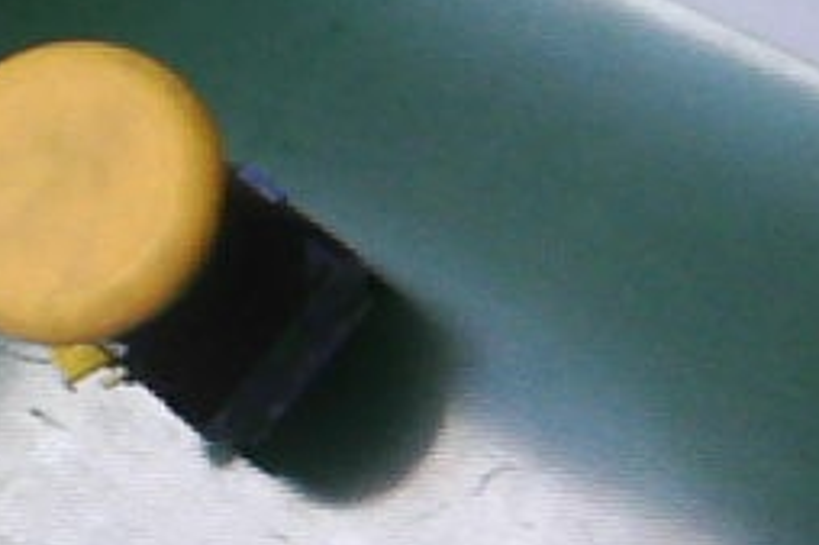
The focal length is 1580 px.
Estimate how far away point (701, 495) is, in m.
0.24
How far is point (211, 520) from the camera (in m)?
0.25
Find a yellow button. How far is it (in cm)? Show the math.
Position in the image: (72, 178)
Opposite edges: (70, 43), (70, 343)
Size in the image = 343 - 43 = 300 px
Physical size ≈ 3.6 cm
Depth = focal length * physical size / size in the image = 1580 * 3.6 / 300 = 19.0 cm
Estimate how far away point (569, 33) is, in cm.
26.2
